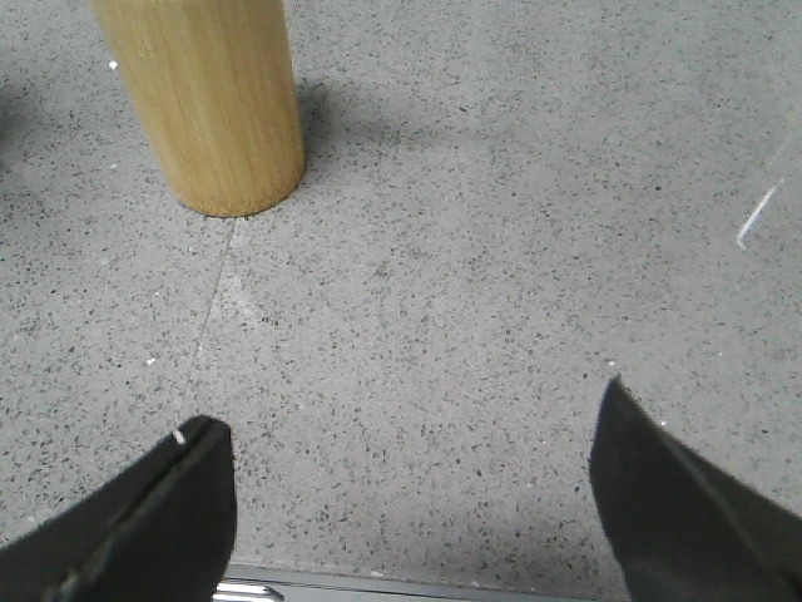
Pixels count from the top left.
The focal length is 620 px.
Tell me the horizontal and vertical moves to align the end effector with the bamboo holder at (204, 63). Left by 85mm / up by 67mm
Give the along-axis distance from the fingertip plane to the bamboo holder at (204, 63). 179mm
